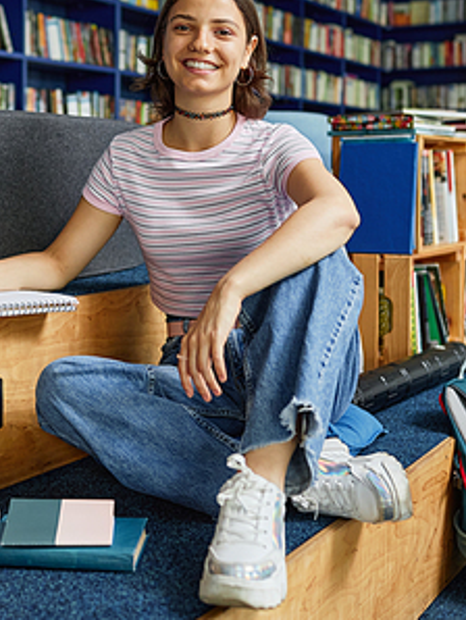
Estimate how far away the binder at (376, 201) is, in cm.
191.7
